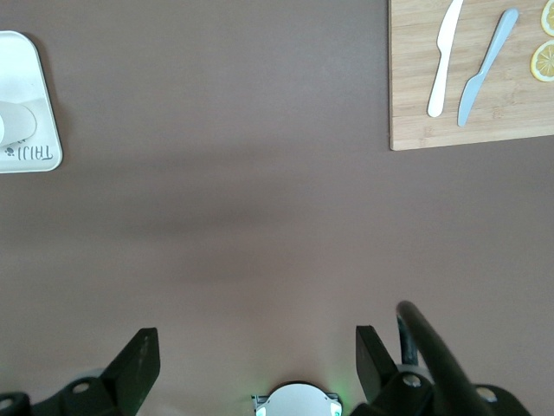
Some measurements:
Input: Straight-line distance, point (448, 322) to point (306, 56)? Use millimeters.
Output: 573 mm
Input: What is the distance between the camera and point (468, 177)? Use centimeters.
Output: 58.0 cm
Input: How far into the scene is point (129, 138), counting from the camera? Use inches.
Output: 22.5 in
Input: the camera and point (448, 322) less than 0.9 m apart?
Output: yes
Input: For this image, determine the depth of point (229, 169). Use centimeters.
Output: 58.4 cm
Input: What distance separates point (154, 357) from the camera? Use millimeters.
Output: 146 mm
